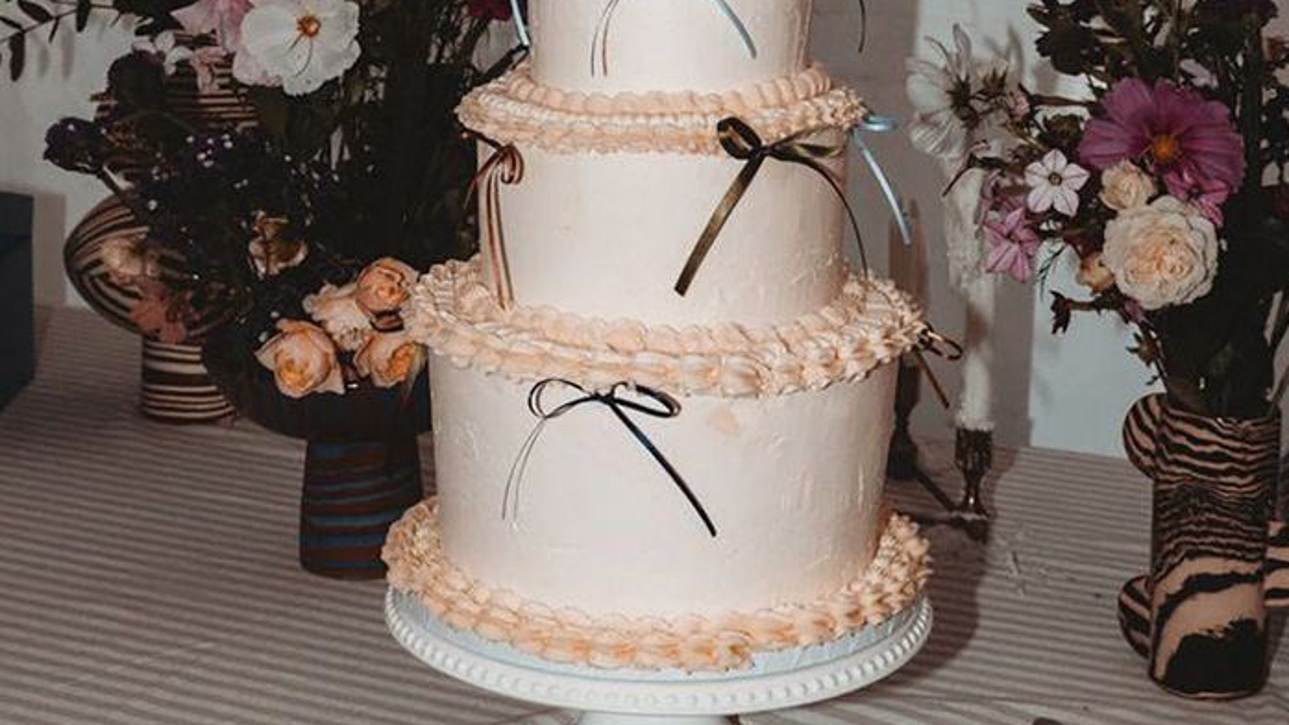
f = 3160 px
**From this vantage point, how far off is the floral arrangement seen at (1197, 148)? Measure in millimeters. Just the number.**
1793

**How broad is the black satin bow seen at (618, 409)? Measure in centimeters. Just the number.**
8.7

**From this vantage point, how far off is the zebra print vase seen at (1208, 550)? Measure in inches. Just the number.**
73.7

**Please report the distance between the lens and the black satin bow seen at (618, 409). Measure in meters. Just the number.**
1.615

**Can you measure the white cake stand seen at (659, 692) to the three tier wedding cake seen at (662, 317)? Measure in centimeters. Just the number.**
19.3

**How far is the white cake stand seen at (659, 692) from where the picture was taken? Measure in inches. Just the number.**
63.9

